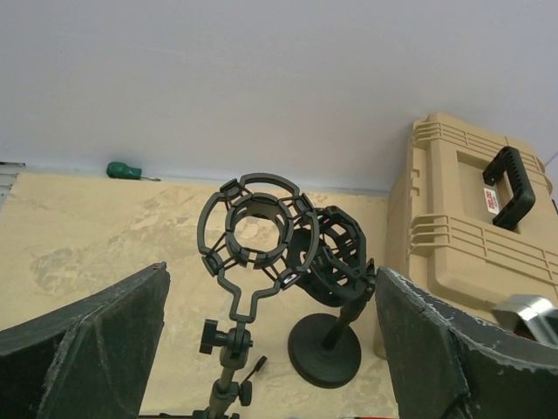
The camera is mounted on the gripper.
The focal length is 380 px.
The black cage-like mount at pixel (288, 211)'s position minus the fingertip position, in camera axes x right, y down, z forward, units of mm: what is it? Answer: (5, -25, 137)
